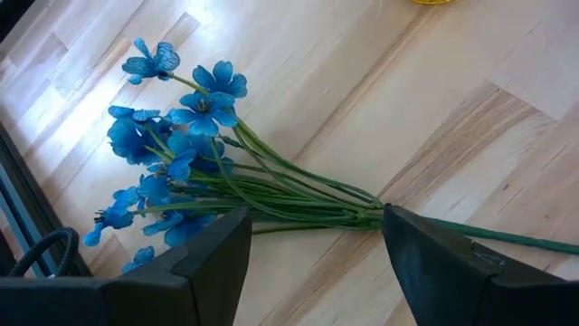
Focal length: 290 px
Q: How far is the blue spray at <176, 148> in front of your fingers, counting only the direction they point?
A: Something like 78 millimeters.
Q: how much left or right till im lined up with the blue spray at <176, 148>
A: 82 millimeters left, approximately.
